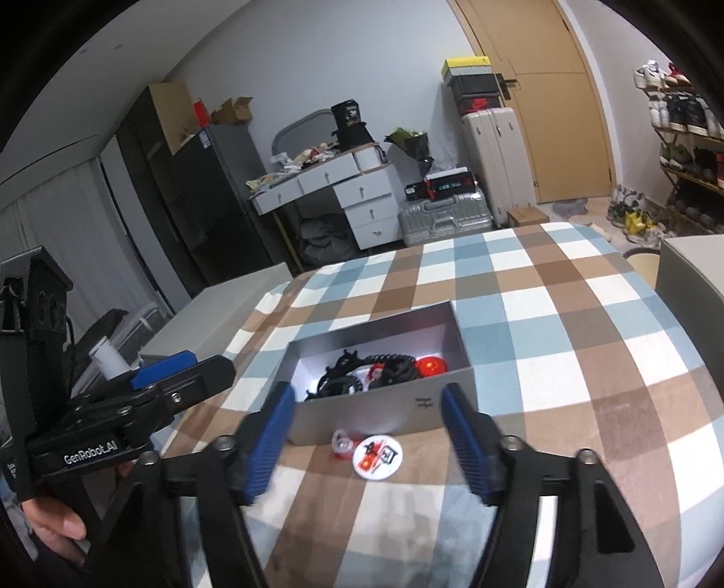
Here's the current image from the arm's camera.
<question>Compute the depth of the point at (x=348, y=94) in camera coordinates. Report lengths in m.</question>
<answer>1.543 m.</answer>
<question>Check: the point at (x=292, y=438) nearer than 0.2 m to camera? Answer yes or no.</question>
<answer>No.</answer>
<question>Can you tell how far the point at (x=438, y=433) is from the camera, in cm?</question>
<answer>21.6 cm.</answer>
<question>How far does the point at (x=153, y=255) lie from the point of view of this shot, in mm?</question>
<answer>2306 mm.</answer>
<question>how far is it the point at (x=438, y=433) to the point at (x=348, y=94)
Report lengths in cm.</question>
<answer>214.8 cm.</answer>
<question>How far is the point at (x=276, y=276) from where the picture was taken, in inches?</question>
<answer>25.8 in.</answer>
